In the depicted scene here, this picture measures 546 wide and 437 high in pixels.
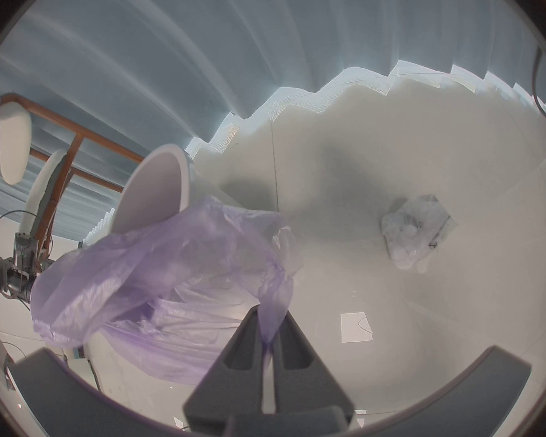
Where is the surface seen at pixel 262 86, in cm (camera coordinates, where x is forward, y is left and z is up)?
(38.4, 2.9, 37.3)

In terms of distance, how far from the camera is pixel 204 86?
37.4 centimetres

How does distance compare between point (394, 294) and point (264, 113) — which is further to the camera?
point (264, 113)

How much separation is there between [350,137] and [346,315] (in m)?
0.36

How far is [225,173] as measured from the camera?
0.46 meters

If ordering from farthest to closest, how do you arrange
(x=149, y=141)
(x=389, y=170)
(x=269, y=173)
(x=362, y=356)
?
(x=149, y=141), (x=269, y=173), (x=389, y=170), (x=362, y=356)

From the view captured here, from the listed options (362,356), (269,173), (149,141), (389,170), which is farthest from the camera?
(149,141)

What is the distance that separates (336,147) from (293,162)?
10.5 cm

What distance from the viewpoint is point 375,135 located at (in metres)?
0.30

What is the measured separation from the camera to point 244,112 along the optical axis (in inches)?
16.19

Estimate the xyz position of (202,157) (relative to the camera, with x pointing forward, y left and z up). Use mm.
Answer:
(535, 252, 219)

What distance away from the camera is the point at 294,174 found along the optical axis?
35.7 centimetres

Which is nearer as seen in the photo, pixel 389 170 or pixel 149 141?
pixel 389 170

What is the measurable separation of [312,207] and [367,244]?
12.5cm

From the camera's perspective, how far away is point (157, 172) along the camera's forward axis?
0.20 m

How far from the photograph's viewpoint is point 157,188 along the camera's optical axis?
222 millimetres

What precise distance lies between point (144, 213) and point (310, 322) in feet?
1.13

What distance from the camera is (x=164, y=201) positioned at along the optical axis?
243 millimetres

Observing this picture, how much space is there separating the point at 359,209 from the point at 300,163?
0.17 m

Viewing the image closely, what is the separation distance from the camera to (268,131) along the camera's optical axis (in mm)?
435

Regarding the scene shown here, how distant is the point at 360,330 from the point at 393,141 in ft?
1.22

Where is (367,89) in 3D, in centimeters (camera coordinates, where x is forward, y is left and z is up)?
(34.0, -26.4, 36.0)
